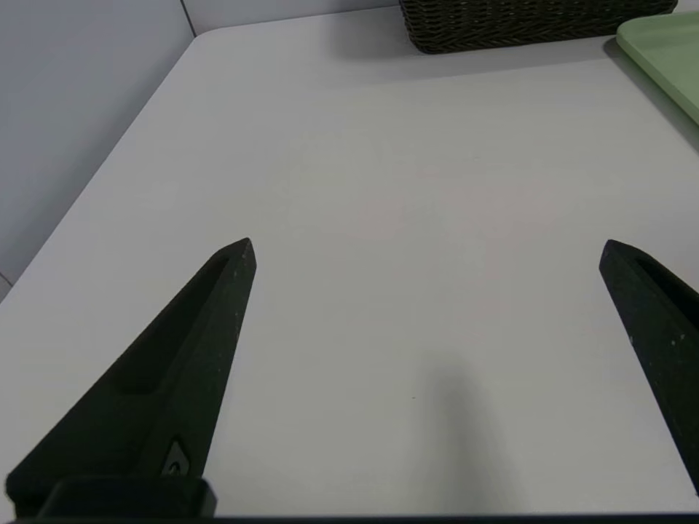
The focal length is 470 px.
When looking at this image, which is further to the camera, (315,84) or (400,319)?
(315,84)

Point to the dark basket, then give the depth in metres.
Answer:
(531, 25), 0.403 metres

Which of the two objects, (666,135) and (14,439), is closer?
(14,439)

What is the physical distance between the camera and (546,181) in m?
0.273

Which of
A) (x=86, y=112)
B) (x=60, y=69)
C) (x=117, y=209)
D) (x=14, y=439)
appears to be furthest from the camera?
(x=86, y=112)

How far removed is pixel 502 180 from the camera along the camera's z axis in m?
0.282

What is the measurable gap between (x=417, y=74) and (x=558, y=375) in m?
0.306

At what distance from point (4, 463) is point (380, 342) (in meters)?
0.164

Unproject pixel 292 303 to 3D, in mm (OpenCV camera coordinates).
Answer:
(-28, 21, 240)

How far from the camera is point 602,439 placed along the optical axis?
164 millimetres

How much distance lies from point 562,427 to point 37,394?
0.760ft

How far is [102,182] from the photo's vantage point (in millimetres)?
361

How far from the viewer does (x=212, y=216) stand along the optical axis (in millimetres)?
306

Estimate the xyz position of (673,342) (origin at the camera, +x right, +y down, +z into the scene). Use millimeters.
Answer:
(63, 16, 85)

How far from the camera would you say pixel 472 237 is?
251 mm

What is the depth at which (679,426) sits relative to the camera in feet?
0.272

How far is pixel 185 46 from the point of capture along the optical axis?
56.4 centimetres

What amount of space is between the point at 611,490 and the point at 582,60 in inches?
13.87
